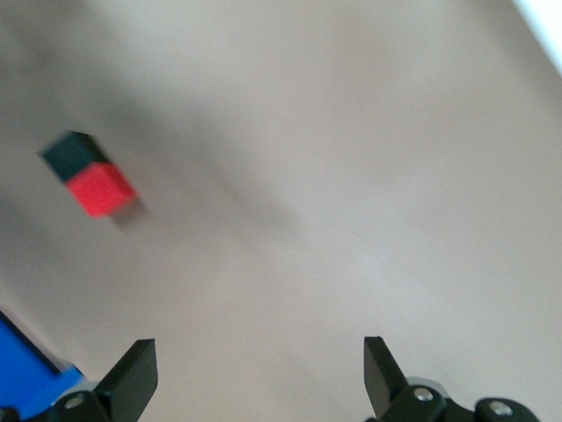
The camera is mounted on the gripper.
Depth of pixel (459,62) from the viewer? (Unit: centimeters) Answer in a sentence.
Pixel (459,62) sits 32.4cm from the camera.
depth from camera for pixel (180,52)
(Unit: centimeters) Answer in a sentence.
From where the picture was taken, pixel (180,52) is about 32.0cm away.
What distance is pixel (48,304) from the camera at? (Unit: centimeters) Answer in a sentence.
The estimated depth of pixel (48,304) from the camera is 34.0cm.
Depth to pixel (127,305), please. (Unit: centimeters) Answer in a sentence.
The distance from the camera to pixel (127,305) is 34.3cm.
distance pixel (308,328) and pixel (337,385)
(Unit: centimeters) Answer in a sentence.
Measured point to point, pixel (308,328) and pixel (337,385) are 6.9cm apart.
